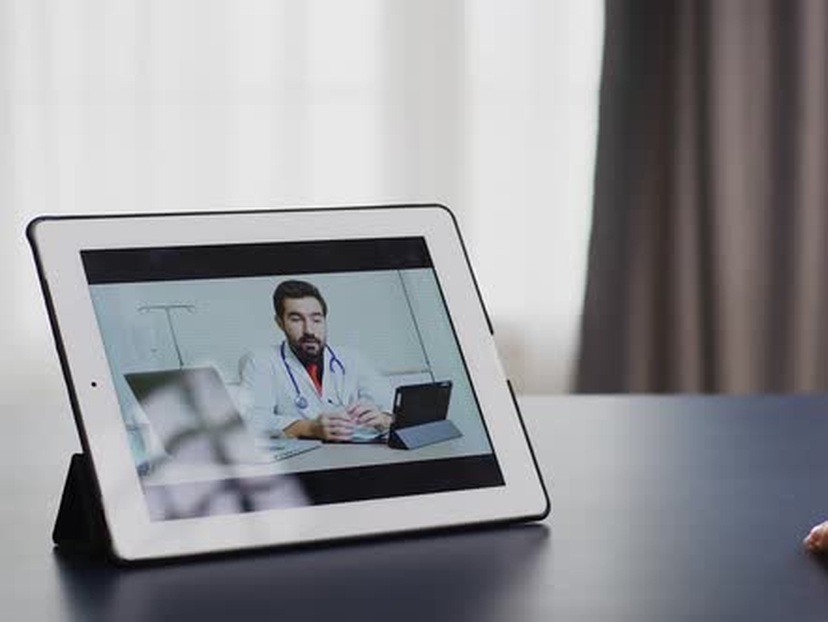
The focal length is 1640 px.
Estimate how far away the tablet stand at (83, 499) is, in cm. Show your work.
Opposite edges: (81, 453), (80, 556)
True size: about 5.3 cm
Apparent size = sqrt((81 - 80)^2 + (556 - 453)^2) = 103 px
Depth = focal length * true size / apparent size = 1640 * 5.3 / 103 = 84.4 cm
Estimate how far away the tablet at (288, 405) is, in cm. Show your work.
Opposite edges: (61, 496), (550, 496)
True size: about 26.5 cm
Apparent size = 550 - 61 = 489 px
Depth = focal length * true size / apparent size = 1640 * 26.5 / 489 = 88.9 cm
